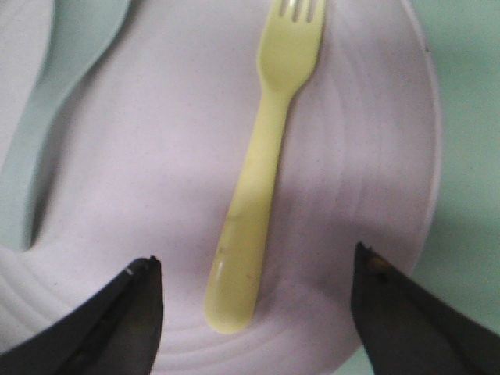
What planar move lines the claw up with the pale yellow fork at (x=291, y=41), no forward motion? 0.015 metres right; 0.068 metres up.
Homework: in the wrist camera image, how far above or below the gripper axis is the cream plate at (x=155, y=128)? 0.031 metres up.
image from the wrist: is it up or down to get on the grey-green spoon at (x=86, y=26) Up.
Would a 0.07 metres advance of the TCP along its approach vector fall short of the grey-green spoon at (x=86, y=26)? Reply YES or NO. YES.
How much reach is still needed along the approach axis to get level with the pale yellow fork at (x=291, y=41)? 0.079 metres.
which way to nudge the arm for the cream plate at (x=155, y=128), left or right Left.
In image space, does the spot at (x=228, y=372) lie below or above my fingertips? Below.
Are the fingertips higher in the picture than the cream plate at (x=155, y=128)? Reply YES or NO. NO.
